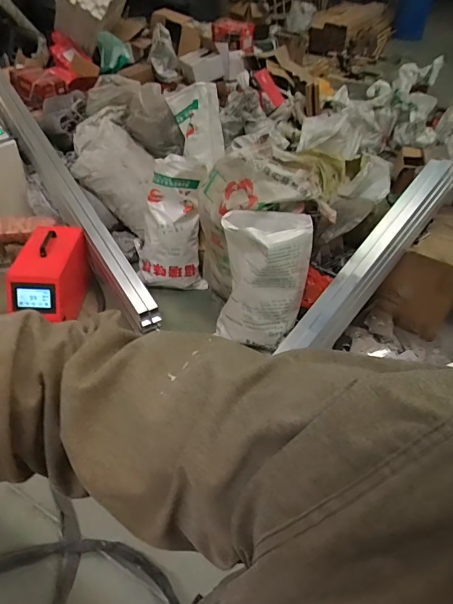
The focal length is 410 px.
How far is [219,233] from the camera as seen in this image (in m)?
1.97

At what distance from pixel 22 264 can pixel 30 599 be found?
51.56 inches

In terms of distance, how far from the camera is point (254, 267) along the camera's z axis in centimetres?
180.4

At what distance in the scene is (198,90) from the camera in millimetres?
2287

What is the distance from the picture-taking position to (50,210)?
257.7cm

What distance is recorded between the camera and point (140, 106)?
8.131ft

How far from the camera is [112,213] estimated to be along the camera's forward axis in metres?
2.53

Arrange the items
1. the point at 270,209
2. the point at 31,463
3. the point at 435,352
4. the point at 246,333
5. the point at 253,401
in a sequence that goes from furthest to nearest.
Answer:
the point at 435,352
the point at 246,333
the point at 270,209
the point at 31,463
the point at 253,401

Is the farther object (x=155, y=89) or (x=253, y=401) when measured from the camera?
(x=155, y=89)

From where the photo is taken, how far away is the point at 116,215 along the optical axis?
8.345 feet

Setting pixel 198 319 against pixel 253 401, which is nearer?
pixel 253 401

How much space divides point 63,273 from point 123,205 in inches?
28.58

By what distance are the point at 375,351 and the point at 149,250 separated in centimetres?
130.9

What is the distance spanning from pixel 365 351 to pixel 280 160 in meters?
1.05

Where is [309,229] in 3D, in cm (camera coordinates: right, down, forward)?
(36.4, -31.7, 181.0)

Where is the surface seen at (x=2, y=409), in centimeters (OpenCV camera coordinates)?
(-13.3, 6.4, 24.5)

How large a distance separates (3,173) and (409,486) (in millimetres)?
2784

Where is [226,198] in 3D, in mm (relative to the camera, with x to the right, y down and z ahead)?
(1, -475, 1904)

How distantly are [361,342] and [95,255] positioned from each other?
147.2cm

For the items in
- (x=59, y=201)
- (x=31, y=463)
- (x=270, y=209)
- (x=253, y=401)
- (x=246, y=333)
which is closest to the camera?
(x=253, y=401)

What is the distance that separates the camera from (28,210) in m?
2.63

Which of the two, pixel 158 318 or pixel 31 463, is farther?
pixel 158 318

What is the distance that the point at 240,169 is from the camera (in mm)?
1843
